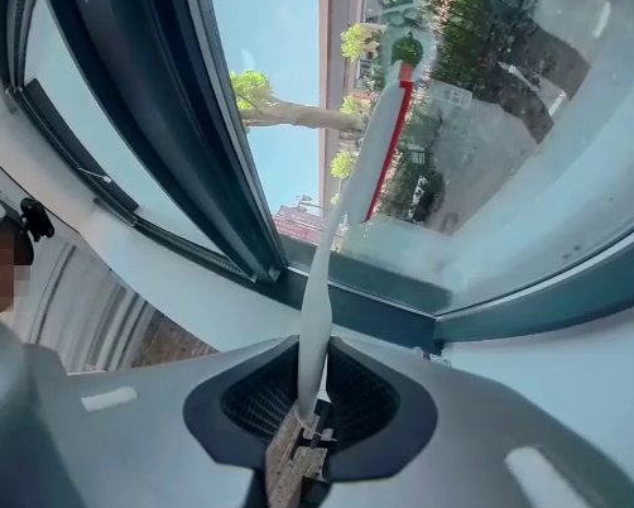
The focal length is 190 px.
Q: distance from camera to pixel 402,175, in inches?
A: Maybe 9.5 inches.
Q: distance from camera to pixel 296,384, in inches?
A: Maybe 4.0 inches.
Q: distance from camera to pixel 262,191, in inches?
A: Maybe 14.7 inches.
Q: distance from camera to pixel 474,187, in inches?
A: Maybe 8.1 inches.
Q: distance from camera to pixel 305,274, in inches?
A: Maybe 26.9 inches.
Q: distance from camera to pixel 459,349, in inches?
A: Maybe 18.3 inches.
